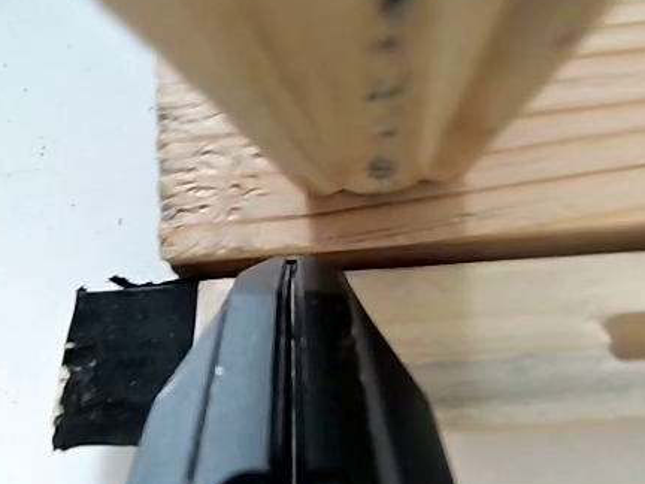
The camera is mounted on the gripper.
How far away does the surface at column 124, row 208 sit from the point where this was shot?
[A] 22.7 centimeters
[B] 12.4 centimeters
B
For my depth test, please say which of the surface at column 315, row 335 and the surface at column 6, row 393 is the farther object.
[A] the surface at column 6, row 393
[B] the surface at column 315, row 335
A
From this vantage point, how far off is the surface at column 642, row 320?
[A] 9.2 centimeters
[B] 19.4 centimeters
A
Please give distance of the surface at column 415, row 235 from the surface at column 6, row 393.
[A] 19.5 centimeters
[B] 10.6 centimeters
[C] 5.8 centimeters
B
please estimate depth for the surface at column 415, row 235
[A] 10.0 centimeters
[B] 19.7 centimeters
A
Give the depth of the surface at column 556, row 354 relative to the camera.
[A] 9.1 centimeters
[B] 31.9 centimeters
[C] 17.0 centimeters
A
Depth to the surface at column 541, row 410, please.
[A] 8.9 centimeters
[B] 4.3 centimeters
[C] 18.4 centimeters
A
